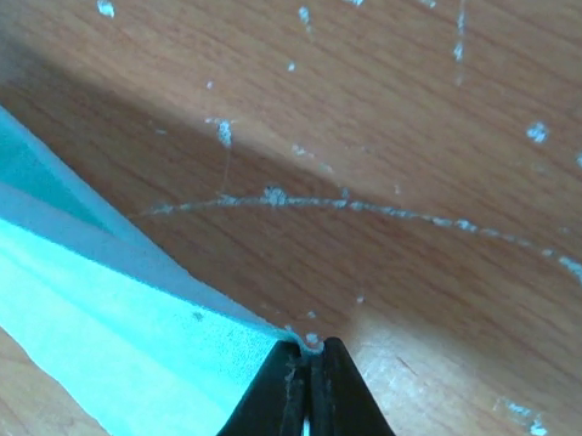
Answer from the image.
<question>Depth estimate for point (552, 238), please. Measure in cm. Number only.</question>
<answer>10.4</answer>
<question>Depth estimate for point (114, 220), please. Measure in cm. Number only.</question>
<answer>13.7</answer>
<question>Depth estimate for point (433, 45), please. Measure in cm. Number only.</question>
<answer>10.4</answer>
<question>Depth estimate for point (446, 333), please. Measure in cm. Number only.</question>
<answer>11.5</answer>
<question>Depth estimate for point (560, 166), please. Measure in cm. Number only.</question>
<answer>10.0</answer>
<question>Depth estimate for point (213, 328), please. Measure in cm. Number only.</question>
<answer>13.1</answer>
